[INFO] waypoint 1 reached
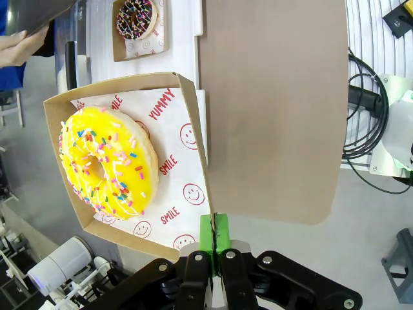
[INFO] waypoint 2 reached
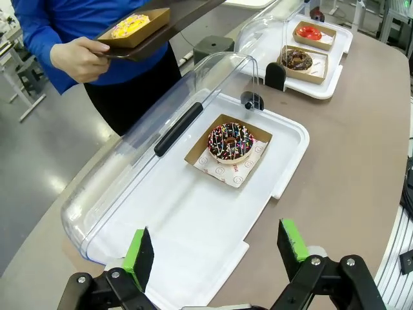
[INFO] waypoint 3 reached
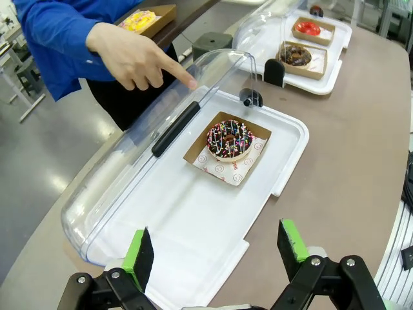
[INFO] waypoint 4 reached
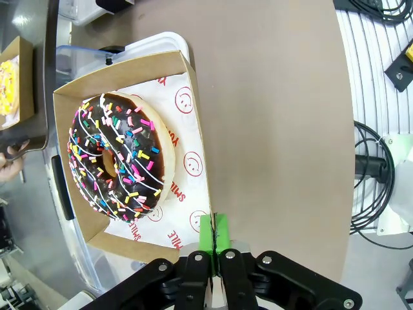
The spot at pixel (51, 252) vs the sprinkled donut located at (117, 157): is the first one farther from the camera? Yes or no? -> Yes
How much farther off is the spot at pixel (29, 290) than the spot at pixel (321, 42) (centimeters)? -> 343.6
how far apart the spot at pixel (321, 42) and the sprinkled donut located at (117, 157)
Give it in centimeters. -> 33.8
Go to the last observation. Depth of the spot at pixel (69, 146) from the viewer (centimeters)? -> 15.8
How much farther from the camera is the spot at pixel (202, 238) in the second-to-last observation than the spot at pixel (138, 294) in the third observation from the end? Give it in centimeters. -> 33.0
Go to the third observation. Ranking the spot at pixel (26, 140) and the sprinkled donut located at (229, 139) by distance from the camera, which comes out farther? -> spot at pixel (26, 140)
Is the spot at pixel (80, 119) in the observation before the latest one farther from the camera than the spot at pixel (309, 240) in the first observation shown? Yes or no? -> Yes
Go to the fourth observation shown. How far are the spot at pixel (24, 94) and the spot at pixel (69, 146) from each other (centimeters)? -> 19.4
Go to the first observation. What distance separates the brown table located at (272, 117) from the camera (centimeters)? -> 39.9
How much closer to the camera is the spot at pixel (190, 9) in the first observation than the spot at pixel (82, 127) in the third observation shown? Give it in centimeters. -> 163.0
